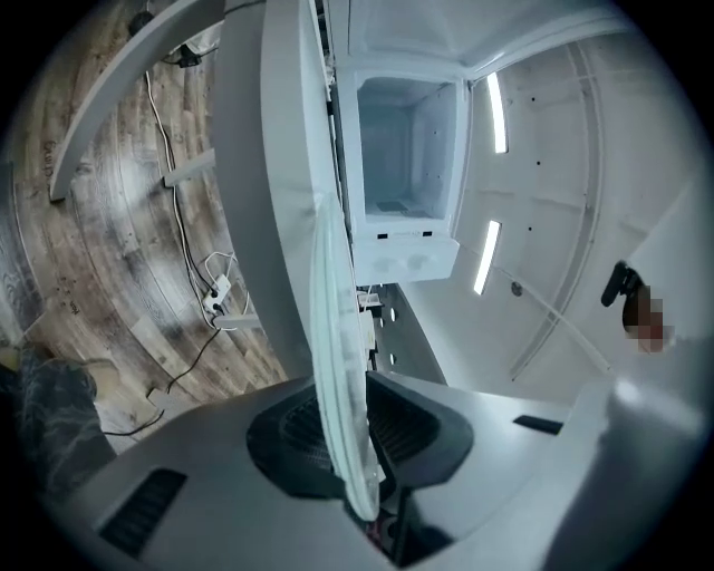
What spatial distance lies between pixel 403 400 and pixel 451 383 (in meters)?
3.095

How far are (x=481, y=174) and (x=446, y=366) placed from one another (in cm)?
389.5

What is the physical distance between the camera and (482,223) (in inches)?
116.90

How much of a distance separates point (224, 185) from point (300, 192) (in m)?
0.052

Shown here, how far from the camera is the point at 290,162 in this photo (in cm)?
6.9

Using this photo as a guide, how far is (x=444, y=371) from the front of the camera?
8.141 feet

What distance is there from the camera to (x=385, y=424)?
82 millimetres

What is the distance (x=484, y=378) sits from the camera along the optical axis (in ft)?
7.278

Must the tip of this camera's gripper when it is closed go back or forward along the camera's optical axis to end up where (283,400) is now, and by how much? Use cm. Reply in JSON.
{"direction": "back", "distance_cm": 4.5}

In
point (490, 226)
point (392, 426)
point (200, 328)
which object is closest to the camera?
point (392, 426)

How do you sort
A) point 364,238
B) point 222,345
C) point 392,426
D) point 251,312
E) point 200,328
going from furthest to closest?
1. point 251,312
2. point 222,345
3. point 200,328
4. point 364,238
5. point 392,426

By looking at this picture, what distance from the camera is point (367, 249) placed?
331 mm

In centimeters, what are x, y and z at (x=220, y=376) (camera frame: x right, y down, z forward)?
(-70.4, 46.3, 68.1)

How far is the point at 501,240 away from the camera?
2.535m

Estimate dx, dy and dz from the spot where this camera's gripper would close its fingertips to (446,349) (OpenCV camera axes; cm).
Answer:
(169.4, 109.8, 270.3)

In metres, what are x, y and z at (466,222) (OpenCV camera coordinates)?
(2.662, -1.566, 3.450)

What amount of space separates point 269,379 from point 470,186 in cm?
487.7

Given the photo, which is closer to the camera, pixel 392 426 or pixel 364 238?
pixel 392 426

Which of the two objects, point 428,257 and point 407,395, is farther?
point 428,257

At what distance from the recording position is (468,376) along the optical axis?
2.324m

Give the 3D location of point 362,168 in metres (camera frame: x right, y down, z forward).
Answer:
(0.012, -0.207, 0.257)

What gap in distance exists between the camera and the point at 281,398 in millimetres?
66

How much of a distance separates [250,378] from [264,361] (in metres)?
0.201

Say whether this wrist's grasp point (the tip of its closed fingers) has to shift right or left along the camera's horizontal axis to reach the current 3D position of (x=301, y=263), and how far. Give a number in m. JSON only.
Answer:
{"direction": "left", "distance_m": 0.040}

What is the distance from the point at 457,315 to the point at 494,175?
3.014 m

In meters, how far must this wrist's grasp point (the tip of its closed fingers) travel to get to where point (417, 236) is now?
0.318

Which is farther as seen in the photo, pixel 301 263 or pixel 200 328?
pixel 200 328
